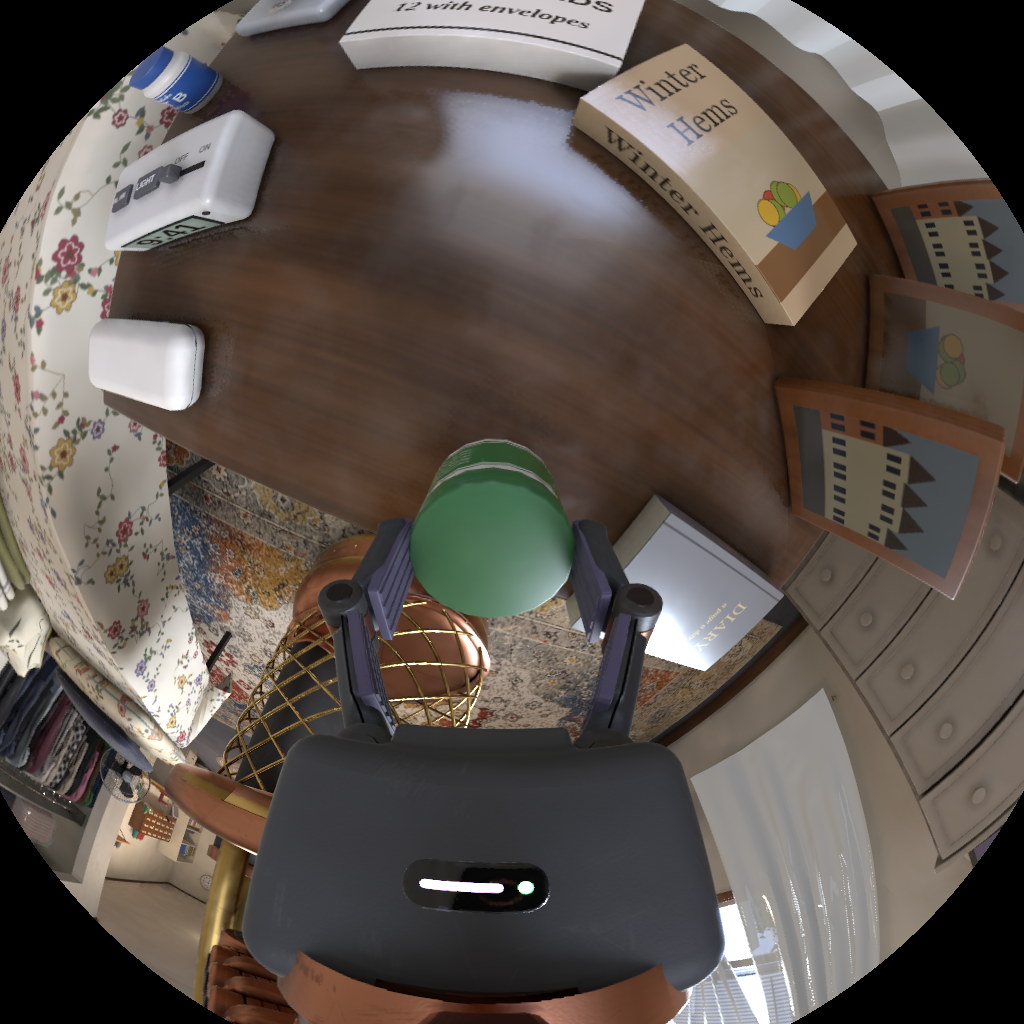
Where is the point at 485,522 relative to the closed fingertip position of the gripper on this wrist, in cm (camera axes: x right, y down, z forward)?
(-0.2, -1.4, -0.8)

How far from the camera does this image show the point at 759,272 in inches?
5.04

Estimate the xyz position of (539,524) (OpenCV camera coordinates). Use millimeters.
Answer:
(10, 5, 128)

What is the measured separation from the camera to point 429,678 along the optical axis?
872mm

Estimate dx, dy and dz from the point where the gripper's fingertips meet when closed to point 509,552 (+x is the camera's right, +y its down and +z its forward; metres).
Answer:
(0.007, -0.003, -0.002)

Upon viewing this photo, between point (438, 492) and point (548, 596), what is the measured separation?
0.063m

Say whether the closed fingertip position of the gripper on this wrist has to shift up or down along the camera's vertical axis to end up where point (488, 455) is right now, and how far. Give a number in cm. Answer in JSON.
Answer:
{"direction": "up", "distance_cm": 4.2}

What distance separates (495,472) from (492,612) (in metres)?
0.062

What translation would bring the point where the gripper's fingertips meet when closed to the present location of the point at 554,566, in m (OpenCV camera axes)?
(0.025, 0.003, 0.002)

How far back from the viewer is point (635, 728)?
1481 millimetres

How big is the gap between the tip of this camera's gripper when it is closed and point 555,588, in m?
0.030

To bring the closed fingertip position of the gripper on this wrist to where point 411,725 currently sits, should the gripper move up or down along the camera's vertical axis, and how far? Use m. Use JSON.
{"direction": "down", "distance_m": 0.021}

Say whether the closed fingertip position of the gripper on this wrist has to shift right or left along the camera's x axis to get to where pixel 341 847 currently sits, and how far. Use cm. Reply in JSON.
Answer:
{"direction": "left", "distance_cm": 1.6}

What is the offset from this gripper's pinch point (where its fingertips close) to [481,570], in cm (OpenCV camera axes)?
(-0.4, 0.5, 0.2)

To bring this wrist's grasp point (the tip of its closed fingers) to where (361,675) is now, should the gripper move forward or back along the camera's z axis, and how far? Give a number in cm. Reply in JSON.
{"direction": "back", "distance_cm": 6.3}

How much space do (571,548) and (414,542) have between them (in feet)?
0.197

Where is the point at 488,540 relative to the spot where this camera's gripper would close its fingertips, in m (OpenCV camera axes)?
(-0.001, -0.008, -0.005)

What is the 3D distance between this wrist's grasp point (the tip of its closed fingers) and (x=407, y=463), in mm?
106

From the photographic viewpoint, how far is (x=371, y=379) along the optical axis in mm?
184

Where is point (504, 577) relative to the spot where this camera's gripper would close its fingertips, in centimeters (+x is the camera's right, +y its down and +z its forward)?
(0.5, 0.8, 0.4)
